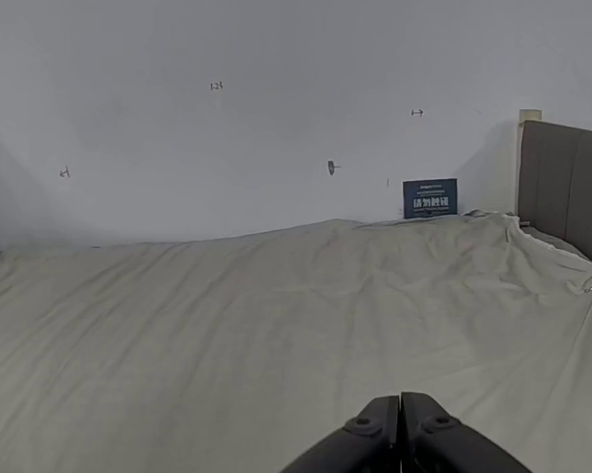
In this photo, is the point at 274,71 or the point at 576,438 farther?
the point at 274,71

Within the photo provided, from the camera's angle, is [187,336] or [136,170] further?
[136,170]

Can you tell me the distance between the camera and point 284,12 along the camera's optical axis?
41.07 inches

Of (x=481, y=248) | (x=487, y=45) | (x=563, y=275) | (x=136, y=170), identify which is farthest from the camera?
(x=136, y=170)

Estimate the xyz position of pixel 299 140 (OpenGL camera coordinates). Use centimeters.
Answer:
(0.2, 29.4, -117.0)

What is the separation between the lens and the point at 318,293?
0.786m

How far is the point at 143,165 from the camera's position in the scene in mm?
1254

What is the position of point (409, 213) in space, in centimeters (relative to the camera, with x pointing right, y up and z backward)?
(36.5, 7.5, -120.5)

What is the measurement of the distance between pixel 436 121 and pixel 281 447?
1011 mm

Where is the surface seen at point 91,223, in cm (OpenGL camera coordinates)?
(-77.5, 4.4, -135.1)

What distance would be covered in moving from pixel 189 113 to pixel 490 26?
0.982 meters

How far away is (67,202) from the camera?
1.336 m

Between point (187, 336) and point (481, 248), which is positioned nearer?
point (187, 336)

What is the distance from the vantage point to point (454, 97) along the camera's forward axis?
1.062 m

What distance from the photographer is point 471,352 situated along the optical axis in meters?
0.518

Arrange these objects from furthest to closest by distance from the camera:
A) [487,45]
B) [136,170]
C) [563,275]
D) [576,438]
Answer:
[136,170], [487,45], [563,275], [576,438]

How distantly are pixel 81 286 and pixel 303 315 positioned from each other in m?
0.661

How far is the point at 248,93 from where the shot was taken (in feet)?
3.736

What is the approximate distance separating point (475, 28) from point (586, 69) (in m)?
0.428

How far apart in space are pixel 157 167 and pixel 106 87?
33.7 centimetres

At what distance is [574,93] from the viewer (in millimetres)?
989

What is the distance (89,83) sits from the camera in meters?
1.181

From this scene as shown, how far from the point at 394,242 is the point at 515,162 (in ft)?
1.760
